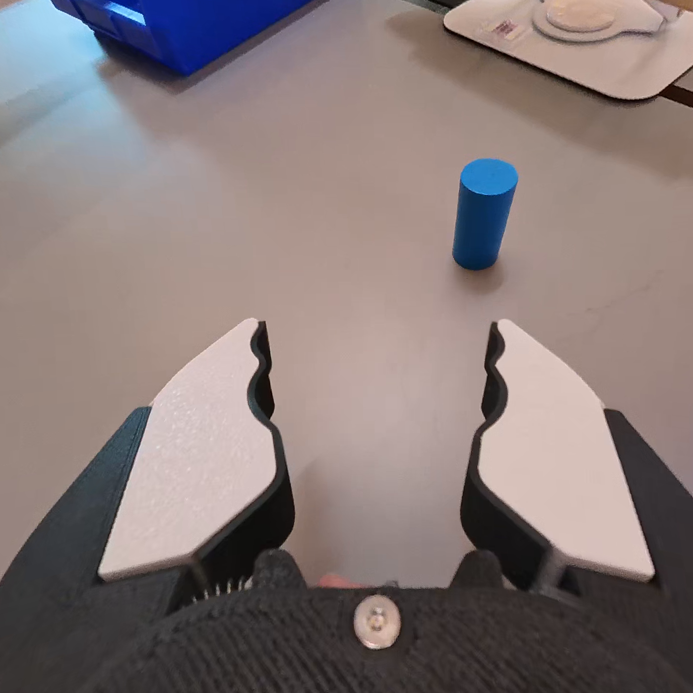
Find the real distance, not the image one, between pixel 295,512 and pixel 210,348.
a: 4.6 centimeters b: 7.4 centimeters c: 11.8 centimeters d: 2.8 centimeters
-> c
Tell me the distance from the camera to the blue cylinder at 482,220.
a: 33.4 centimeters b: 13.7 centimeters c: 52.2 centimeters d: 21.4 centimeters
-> d
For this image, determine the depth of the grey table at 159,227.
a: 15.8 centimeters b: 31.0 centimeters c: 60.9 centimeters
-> b
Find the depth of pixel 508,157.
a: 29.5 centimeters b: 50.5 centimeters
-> a
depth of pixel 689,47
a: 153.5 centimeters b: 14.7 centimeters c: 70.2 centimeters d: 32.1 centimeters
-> d
